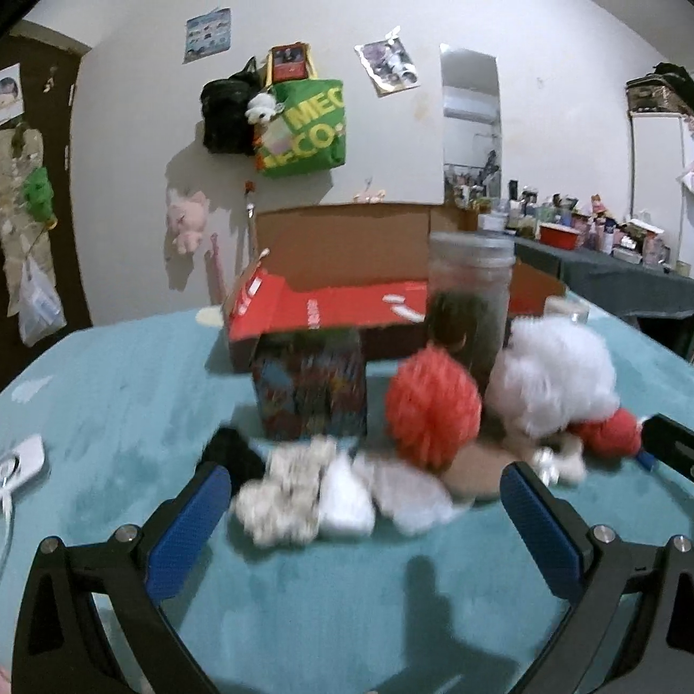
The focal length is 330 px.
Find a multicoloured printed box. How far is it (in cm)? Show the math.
Pixel: (308, 374)
Endpoints: (254, 387), (365, 381)
Apparent size = sqrt((365 - 254)**2 + (387 - 381)**2) = 111 px
Physical size ~ 6.7 cm
Distance = focal length * physical size / apparent size = 330 * 6.7 / 111 = 19.9 cm
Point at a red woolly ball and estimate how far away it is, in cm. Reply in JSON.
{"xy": [433, 403], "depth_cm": 15.0}
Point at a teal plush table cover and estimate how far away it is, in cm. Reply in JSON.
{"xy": [454, 608], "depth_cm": 11.0}
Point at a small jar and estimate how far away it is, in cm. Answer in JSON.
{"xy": [468, 266], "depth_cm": 17.6}
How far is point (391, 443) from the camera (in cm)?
20.7
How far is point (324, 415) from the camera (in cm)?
20.5
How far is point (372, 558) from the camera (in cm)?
13.6
